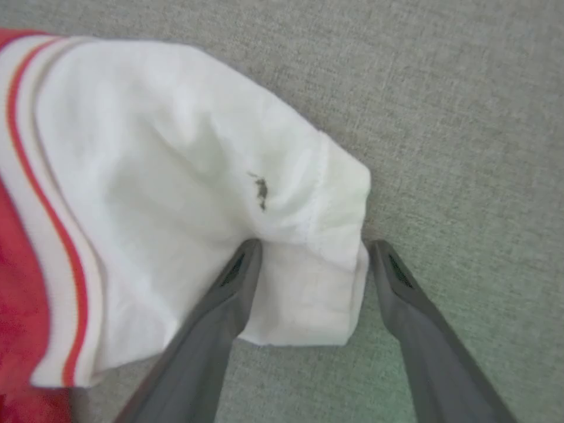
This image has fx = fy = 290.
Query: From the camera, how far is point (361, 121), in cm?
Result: 9.6 centimeters
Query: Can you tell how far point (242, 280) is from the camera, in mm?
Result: 84 millimeters
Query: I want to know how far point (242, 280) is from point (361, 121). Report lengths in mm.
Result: 64 millimeters
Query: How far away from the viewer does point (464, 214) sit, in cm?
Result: 9.1 centimeters
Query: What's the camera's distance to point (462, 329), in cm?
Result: 9.0 centimeters
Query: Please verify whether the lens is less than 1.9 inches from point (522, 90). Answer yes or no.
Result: no
